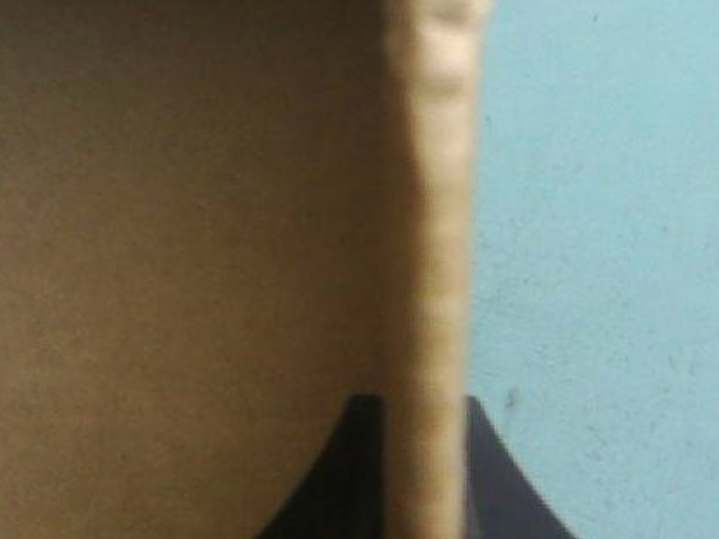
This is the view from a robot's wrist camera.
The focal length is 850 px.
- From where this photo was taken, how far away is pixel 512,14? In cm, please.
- 45.8 centimeters
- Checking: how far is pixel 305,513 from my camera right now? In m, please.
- 0.089 meters
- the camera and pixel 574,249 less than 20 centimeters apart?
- No
